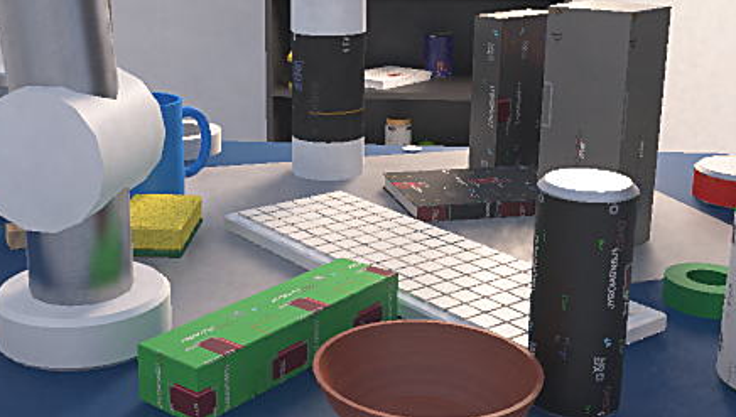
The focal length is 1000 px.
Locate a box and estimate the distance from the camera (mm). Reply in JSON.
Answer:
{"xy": [605, 93], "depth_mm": 790}

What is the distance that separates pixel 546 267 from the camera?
0.549m

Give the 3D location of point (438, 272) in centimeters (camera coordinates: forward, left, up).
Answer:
(73.5, -5.1, -4.7)

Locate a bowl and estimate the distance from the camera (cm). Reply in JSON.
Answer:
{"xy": [427, 385], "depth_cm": 58.7}

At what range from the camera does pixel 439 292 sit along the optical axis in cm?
70.2

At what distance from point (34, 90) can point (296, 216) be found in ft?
1.084

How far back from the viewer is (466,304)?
26.96 inches

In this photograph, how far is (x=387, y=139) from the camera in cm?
257.2

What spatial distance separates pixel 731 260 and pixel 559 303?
0.122 m

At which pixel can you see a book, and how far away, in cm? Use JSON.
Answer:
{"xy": [465, 193], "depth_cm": 94.1}

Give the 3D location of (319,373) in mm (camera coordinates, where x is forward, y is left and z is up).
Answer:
(529, 26, -87)

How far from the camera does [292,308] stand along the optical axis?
61.8 centimetres

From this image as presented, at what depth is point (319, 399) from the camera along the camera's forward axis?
0.584m

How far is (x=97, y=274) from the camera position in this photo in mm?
614

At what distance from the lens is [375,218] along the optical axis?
856 mm
